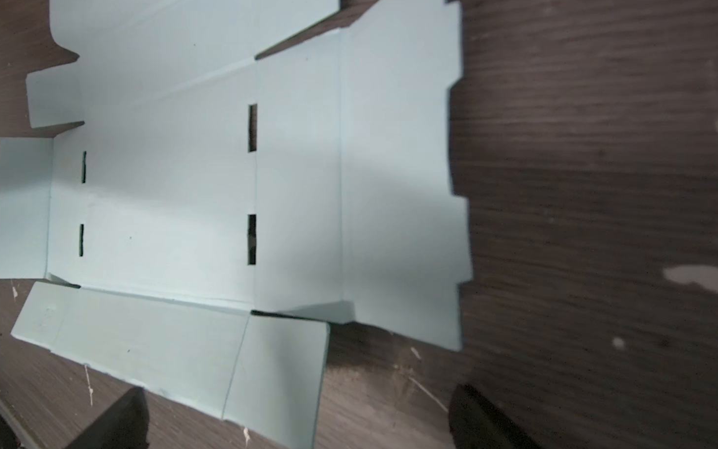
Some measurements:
Depth to the spot at pixel (56, 19), please. (in mm) Tell me briefly.
=> It's 196 mm away.
Depth to the spot at pixel (320, 27), please. (in mm) Tell me briefly.
=> It's 118 mm away.
Depth to the spot at pixel (689, 434), please. (in mm) Tell me briefly.
=> It's 94 mm away.
Depth to the spot at pixel (641, 230), please. (in mm) Tell me briefly.
=> It's 95 mm away.
